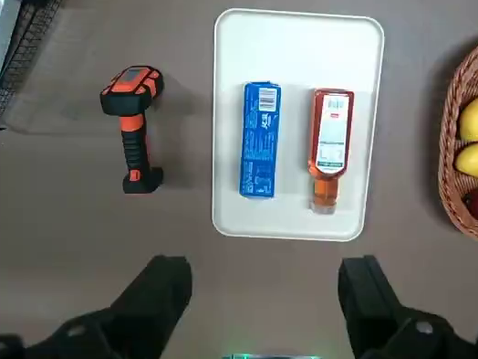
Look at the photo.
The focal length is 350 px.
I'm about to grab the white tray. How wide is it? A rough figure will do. 26 cm.
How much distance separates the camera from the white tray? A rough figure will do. 56 cm.
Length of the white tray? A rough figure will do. 38 cm.
